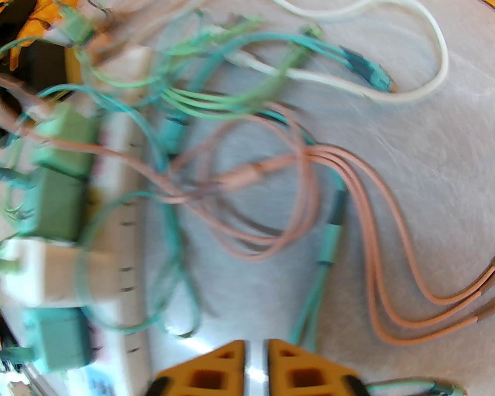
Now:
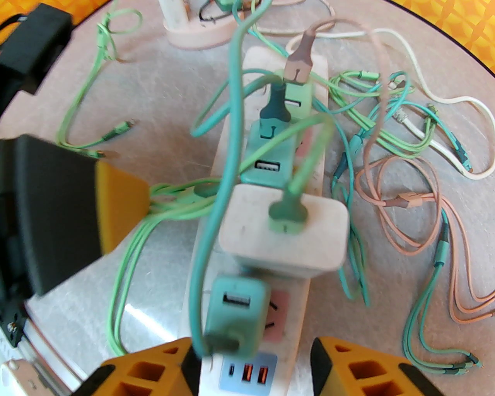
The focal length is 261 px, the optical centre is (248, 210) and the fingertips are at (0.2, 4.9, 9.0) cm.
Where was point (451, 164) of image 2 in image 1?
[346, 93]
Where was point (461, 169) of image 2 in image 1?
[365, 95]
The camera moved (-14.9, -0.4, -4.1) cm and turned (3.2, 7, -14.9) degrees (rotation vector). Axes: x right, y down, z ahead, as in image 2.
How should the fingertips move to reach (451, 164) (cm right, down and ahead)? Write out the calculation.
Same point in image 1: (346, 93)
Lens distortion: too large to triangulate
Depth by eye ≈ 20.6 cm
Right of the camera ≈ 21.8 cm
Down from the camera ≈ -5.0 cm
From the fingertips = (right, down, depth) - fingertips = (21.8, -5.0, 20.6) - (0.2, 4.9, 9.0) = (21.6, -9.9, 11.6) cm
Is that point where the fingertips would close? no
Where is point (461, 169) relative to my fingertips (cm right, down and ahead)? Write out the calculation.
Same point in image 1: (365, 95)
Lens distortion: too large to triangulate
Depth by eye ≈ 19.8 cm
Right of the camera ≈ 22.6 cm
Down from the camera ≈ -4.3 cm
From the fingertips = (right, down, depth) - fingertips = (22.6, -4.3, 19.8) - (0.2, 4.9, 9.0) = (22.4, -9.2, 10.8) cm
Is that point where the fingertips would close? no
